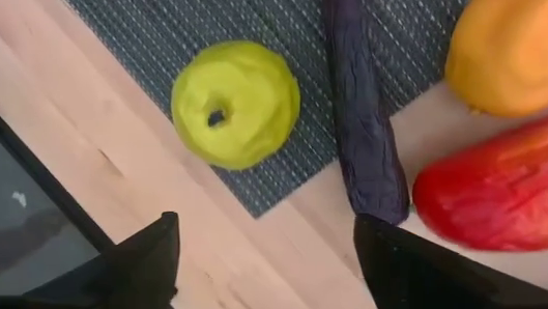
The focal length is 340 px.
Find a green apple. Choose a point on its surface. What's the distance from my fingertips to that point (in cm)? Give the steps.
Where the fingertips would meet: at (270, 225), depth ≈ 10.9 cm
Green apple: at (234, 103), depth ≈ 16.6 cm
Ahead = object depth − fingertip depth = 16.6 − 10.9 = 5.7 cm
Right of the fingertips ≈ -1.2 cm
Down from the fingertips ≈ -5.0 cm
Distance = √(ahead² + right² + down²) = √(5.7² + (-1.2)² + (-5.0)²) = 7.7 cm
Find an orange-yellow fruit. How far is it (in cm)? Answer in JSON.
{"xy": [518, 41], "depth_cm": 14.0}
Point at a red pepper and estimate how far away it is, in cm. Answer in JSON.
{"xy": [501, 191], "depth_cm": 16.0}
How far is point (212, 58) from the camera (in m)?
0.169
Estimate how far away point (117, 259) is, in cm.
7.2
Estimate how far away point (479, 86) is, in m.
0.158
